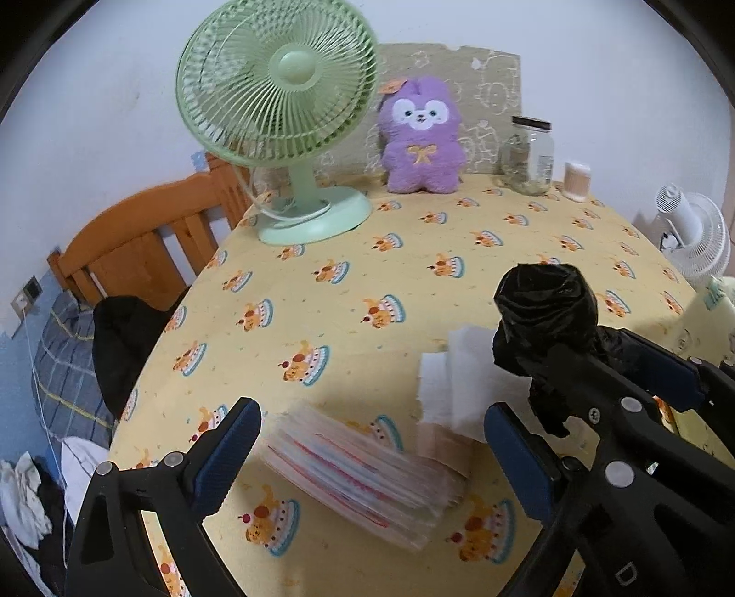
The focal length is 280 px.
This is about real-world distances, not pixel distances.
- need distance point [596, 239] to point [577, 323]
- 339 millimeters
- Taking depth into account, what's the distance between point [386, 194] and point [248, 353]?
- 345 millimeters
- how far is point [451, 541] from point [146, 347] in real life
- 702 millimeters
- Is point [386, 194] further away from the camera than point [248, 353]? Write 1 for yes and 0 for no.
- 1
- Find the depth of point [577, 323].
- 79 millimeters
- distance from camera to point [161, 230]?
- 537 millimeters
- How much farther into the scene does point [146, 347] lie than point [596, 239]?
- 225 millimeters
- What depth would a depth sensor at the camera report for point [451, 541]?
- 107 millimeters
